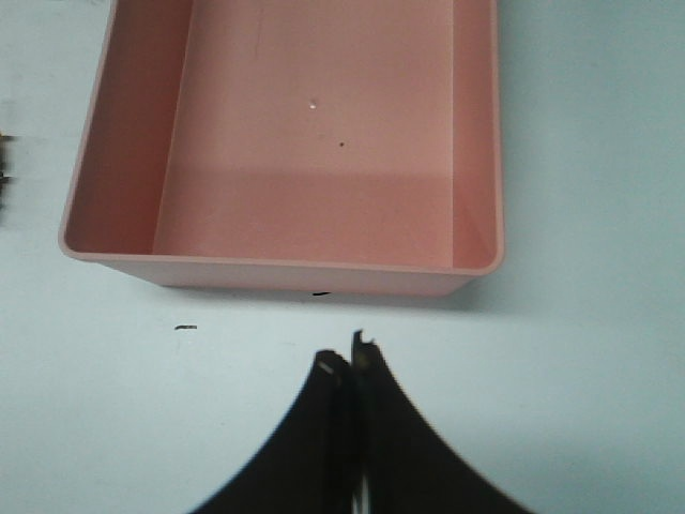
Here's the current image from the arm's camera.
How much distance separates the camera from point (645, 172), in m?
0.396 meters
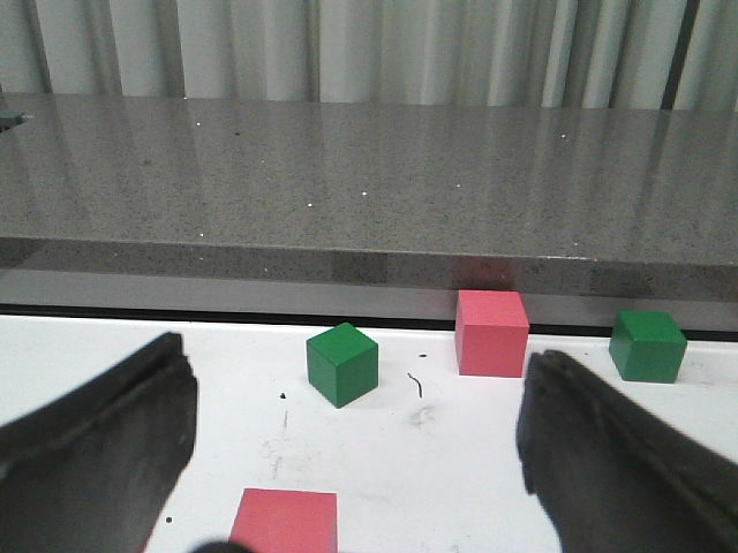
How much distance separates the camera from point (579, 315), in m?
0.591 meters
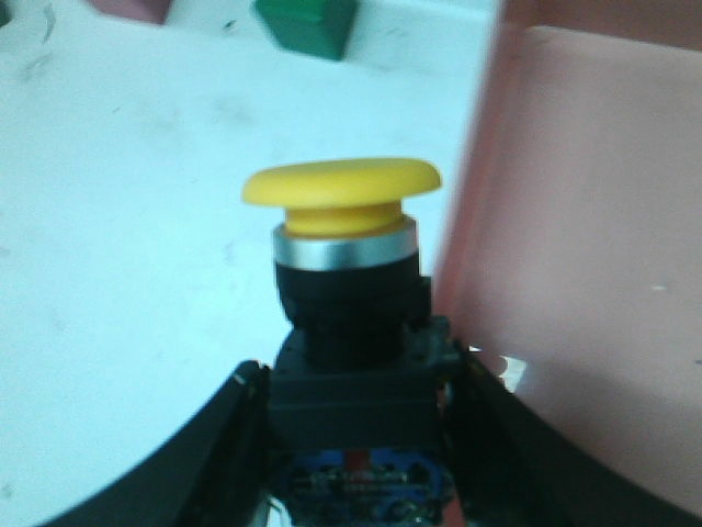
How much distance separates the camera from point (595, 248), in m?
0.318 meters
